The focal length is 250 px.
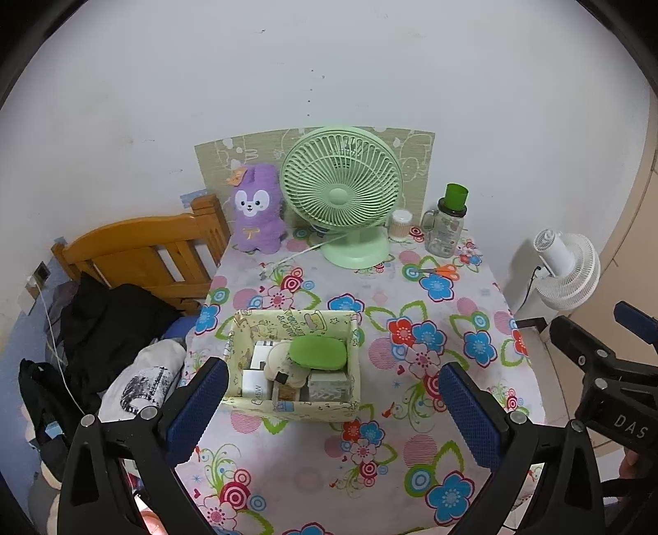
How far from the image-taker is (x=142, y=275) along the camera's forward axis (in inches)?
30.79

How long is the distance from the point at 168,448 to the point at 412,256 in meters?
0.628

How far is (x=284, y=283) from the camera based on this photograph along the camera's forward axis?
1.866 feet

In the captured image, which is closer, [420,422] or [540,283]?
[420,422]

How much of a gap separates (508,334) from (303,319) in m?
0.438

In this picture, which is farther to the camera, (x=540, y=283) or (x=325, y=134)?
(x=540, y=283)

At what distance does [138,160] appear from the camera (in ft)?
1.612

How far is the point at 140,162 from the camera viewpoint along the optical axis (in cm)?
49.8

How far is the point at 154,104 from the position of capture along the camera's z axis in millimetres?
385

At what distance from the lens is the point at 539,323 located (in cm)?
120.0

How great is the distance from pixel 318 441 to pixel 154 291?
2.947ft

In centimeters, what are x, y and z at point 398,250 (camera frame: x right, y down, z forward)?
(17.2, -9.7, 63.2)

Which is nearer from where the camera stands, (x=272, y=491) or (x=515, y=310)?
(x=272, y=491)

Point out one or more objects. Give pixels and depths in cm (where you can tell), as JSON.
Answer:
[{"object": "clear bottle", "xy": [445, 228]}, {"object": "storage box", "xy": [293, 404], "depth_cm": 29.6}, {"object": "grey block", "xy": [330, 386], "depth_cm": 32.6}, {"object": "cotton-swab jar", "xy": [400, 224], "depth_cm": 61.6}, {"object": "green desk fan", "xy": [341, 193], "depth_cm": 40.1}, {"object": "white adapter", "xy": [252, 384], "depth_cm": 36.9}]

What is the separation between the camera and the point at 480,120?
1.483 ft

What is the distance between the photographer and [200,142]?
0.496 meters

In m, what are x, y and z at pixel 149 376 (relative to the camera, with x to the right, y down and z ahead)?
(-0.495, 0.242, 0.527)

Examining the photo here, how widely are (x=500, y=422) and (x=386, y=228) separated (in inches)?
26.64
